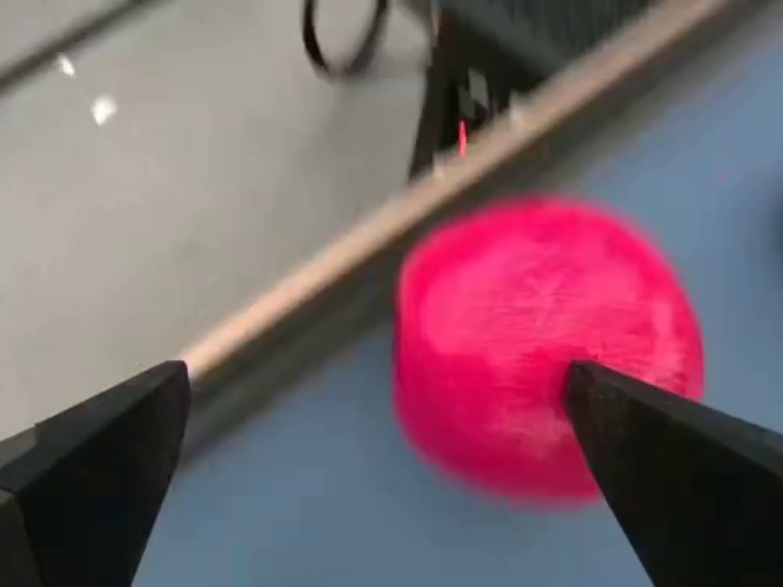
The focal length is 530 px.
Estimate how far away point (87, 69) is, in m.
1.272
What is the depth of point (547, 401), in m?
0.111
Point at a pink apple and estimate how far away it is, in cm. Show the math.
Location: (521, 328)
Endpoints: (395, 349), (702, 349)
Size in the image = 702 − 395 = 307 px
Real size ≈ 6.7 cm
Depth = focal length × real size ÷ size in the image = 530 × 6.7 ÷ 307 = 11.6 cm
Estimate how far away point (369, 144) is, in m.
1.171
